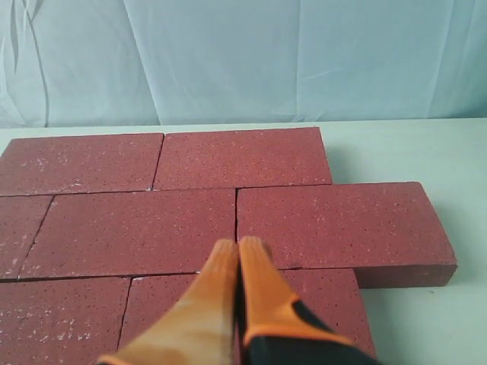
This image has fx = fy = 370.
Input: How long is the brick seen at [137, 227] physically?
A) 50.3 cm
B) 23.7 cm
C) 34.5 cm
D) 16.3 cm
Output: B) 23.7 cm
